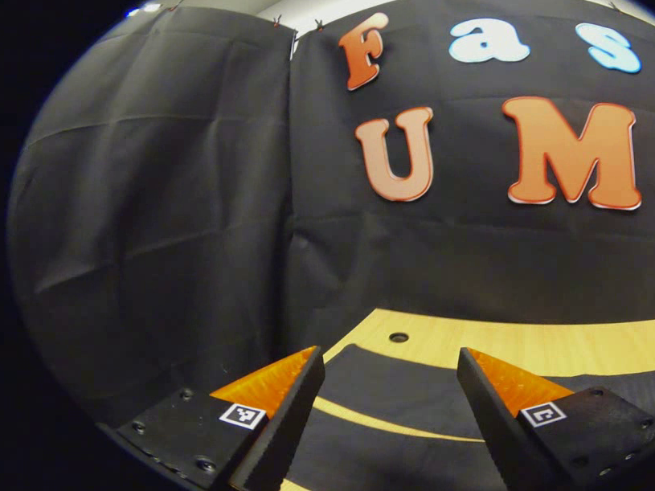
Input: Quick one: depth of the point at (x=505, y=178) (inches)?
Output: roughly 19.4 inches
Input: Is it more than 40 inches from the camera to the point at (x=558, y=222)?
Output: no
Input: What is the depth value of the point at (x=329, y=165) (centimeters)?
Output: roughly 84.0 centimeters
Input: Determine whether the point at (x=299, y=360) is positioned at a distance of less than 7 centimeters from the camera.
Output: no
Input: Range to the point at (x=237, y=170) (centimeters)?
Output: roughly 77.7 centimeters
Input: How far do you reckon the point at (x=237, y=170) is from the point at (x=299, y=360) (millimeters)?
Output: roughly 787 millimeters
